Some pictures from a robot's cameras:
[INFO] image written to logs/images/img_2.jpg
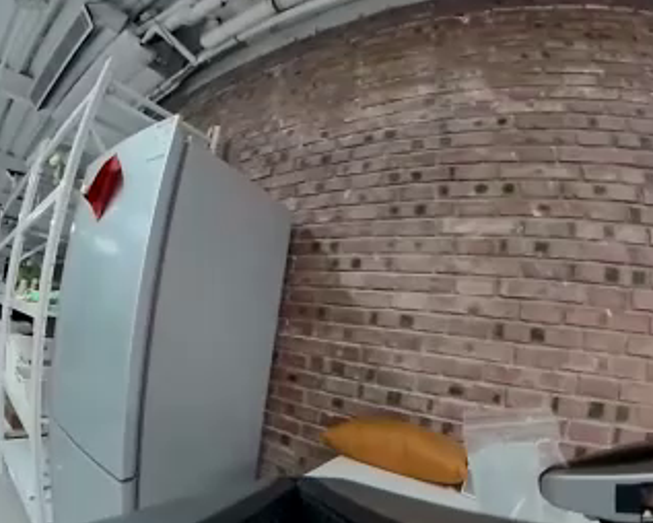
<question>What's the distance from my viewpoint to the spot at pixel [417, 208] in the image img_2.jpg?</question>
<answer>approximately 98.8 centimeters</answer>
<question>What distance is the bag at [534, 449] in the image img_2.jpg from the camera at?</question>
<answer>approximately 17.4 centimeters</answer>
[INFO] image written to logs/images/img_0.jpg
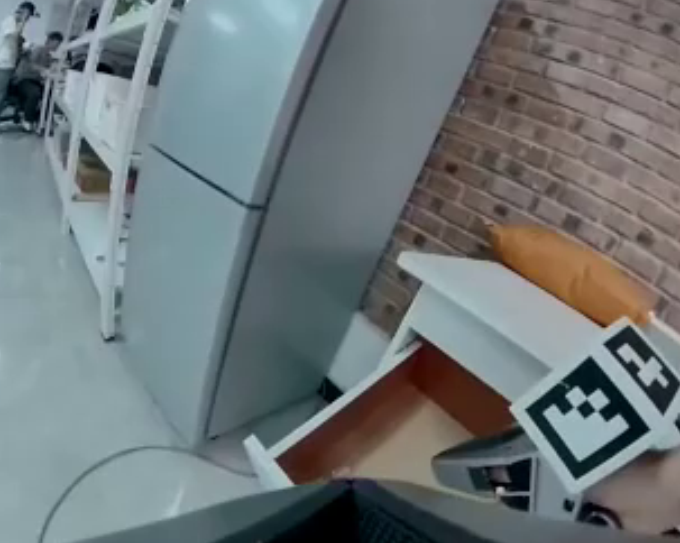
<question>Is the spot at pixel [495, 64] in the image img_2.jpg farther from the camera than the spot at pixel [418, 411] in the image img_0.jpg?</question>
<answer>yes</answer>
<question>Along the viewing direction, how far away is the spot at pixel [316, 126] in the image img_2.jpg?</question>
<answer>approximately 128.5 centimeters</answer>
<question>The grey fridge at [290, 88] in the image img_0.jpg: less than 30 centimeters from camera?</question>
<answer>no</answer>
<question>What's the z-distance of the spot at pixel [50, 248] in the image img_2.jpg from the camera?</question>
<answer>approximately 79.3 centimeters</answer>
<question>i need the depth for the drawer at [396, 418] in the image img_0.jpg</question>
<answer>approximately 47.1 centimeters</answer>
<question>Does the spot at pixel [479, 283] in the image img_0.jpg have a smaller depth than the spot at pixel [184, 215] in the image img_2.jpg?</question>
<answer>yes</answer>
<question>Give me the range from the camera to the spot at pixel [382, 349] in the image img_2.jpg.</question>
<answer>approximately 90.9 centimeters</answer>
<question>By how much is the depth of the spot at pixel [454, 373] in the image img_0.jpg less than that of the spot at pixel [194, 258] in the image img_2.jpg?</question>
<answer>24.5 centimeters</answer>
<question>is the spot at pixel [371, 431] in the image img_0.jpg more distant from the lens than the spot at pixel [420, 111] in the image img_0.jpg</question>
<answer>no</answer>
